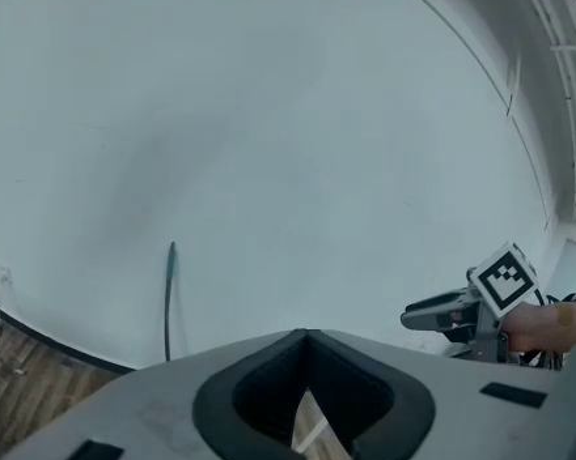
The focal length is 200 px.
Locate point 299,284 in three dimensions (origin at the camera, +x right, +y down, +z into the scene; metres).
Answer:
(0.041, 0.208, 0.738)

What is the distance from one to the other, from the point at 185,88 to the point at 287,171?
0.398 meters

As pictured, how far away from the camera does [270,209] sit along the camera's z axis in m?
0.636

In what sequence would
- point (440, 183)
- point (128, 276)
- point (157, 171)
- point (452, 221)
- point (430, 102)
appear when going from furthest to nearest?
point (452, 221) > point (440, 183) > point (430, 102) > point (128, 276) > point (157, 171)

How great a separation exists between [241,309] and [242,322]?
2.62 inches

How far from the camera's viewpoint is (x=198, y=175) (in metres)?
0.555

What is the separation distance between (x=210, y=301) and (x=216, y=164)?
47.2 cm

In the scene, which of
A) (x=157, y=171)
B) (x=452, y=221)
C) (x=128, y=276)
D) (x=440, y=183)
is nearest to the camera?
(x=157, y=171)

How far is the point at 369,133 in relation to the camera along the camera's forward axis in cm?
63.4

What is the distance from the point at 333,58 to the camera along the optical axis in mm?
529

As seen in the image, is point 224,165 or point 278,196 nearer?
point 224,165

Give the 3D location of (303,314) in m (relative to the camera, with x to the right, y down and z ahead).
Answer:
(0.060, 0.354, 0.786)

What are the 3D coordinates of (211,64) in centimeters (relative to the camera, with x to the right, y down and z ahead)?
(-23.0, -48.2, 46.7)

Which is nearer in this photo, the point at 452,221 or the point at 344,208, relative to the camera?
the point at 344,208

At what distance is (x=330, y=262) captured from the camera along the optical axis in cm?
74.3

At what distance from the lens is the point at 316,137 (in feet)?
1.974

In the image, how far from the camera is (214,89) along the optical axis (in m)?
0.493

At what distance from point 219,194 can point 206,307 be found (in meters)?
0.416

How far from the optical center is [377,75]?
0.572m

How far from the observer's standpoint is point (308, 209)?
66.5 centimetres

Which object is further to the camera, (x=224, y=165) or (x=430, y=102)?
(x=430, y=102)

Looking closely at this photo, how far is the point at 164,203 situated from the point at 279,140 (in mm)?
398

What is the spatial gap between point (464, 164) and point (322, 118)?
0.809m
